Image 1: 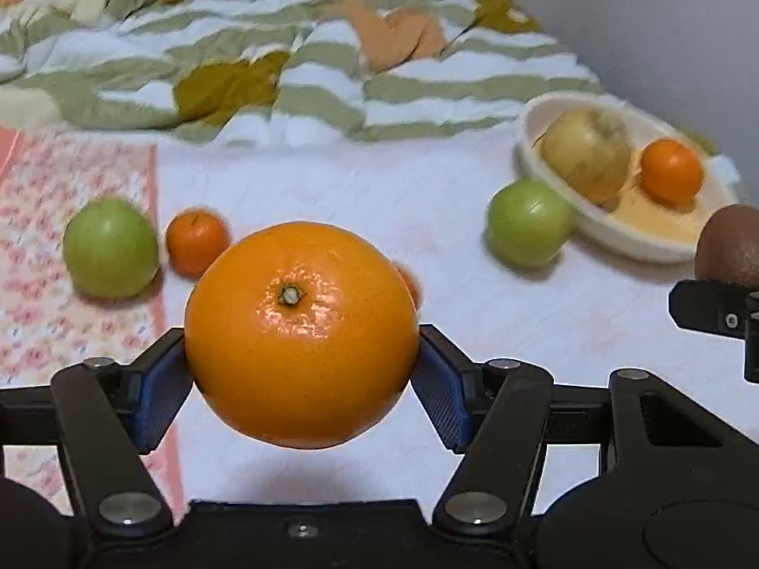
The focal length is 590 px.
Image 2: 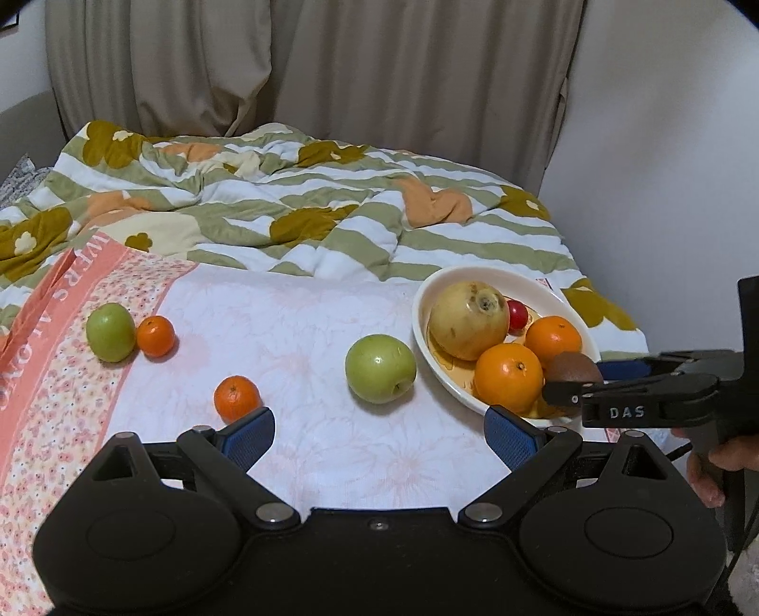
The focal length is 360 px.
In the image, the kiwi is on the right.
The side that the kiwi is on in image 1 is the right.
